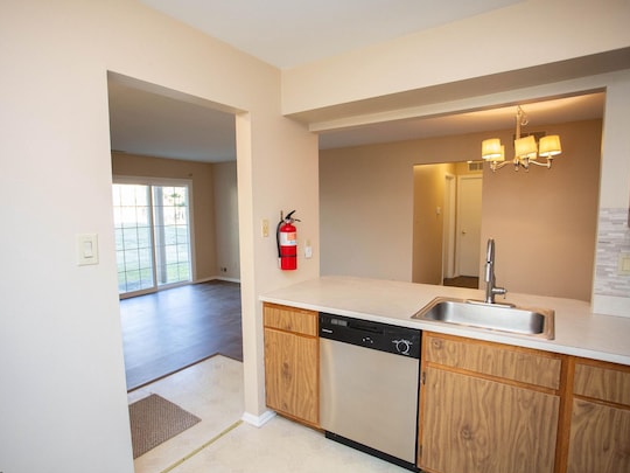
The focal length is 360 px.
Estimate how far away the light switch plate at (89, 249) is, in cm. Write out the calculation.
Endpoints: (87, 234), (88, 265)
True size ≈ 13.1 cm
Size in the image = √((88 - 87)² + (265 - 234)²) = 31 px
Depth = focal length · true size / size in the image = 360 · 13.1 / 31 = 152.1 cm
